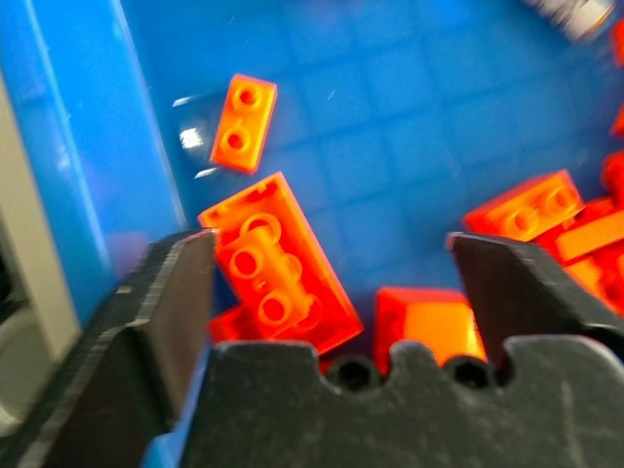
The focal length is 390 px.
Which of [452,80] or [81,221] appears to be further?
[452,80]

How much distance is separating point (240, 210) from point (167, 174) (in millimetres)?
32

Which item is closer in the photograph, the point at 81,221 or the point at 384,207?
the point at 81,221

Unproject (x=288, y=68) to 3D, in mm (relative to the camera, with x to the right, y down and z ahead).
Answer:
(-7, -63, 147)

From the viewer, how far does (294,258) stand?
0.443ft

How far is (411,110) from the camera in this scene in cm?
14.9

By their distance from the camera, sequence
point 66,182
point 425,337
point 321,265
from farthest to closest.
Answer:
point 321,265
point 425,337
point 66,182

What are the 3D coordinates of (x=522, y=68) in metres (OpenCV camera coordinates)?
(0.086, -0.066, 0.153)

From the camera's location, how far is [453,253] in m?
0.110

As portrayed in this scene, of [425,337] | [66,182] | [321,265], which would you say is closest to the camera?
[66,182]

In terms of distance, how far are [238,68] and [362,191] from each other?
6.7cm

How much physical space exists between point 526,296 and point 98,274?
0.087 meters

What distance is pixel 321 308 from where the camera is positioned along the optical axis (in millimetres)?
134

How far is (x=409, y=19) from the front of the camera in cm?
15.2

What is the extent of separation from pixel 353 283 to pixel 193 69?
10.2 centimetres

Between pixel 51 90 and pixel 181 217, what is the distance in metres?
0.070

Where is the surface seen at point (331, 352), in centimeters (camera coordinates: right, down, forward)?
(0.9, 4.4, 14.3)

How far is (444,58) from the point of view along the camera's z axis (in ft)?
0.496

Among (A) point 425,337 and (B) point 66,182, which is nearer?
(B) point 66,182

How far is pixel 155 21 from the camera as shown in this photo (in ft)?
0.479

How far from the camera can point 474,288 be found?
10.0cm

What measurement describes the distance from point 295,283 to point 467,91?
10.2 centimetres

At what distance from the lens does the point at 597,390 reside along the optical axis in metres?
0.049
